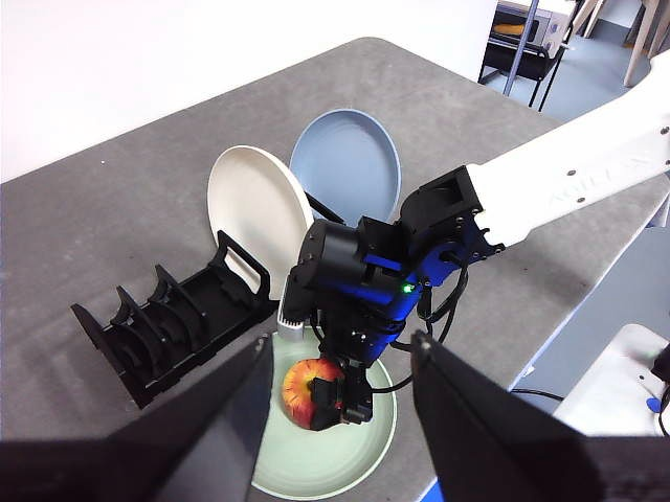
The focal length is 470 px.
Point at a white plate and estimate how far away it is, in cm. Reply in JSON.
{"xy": [304, 464], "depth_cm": 49.2}
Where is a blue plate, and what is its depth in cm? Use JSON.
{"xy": [345, 164], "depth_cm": 68.9}
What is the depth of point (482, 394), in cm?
9.3
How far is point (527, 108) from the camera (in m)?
0.994
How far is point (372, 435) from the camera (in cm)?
51.4
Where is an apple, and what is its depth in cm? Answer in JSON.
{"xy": [296, 392], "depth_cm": 48.3}
